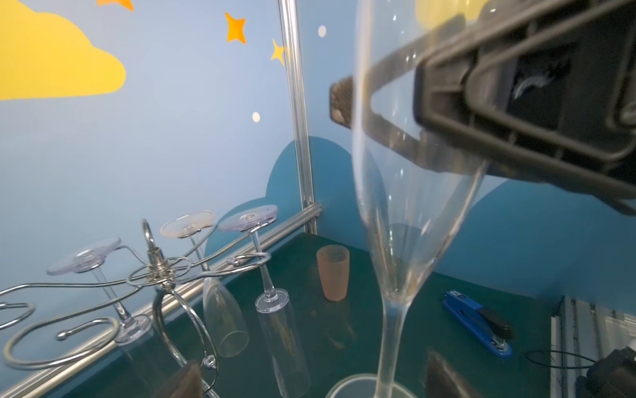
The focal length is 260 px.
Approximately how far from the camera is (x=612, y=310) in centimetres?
56.0

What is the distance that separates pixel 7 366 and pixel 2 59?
0.453m

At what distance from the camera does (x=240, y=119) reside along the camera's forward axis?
71.8 centimetres

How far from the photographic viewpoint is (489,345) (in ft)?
1.621

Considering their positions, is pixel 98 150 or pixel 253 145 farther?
pixel 253 145

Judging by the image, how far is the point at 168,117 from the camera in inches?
22.43

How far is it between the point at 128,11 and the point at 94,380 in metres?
0.664

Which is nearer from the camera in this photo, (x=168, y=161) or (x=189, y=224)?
(x=189, y=224)

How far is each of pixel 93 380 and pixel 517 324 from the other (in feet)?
2.892

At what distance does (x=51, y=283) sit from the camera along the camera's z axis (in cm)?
44.1

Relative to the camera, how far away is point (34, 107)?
40.8cm

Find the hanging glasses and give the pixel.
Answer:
(220,315)

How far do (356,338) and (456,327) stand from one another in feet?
0.699

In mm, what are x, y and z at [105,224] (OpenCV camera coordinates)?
(-416, 47, 498)

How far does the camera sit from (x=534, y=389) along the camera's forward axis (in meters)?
0.429

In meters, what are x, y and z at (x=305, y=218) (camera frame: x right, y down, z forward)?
(-0.047, 0.069, 0.922)

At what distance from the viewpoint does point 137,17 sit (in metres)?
0.506

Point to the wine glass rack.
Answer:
(155, 271)

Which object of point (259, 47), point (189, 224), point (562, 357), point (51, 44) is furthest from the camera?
point (259, 47)
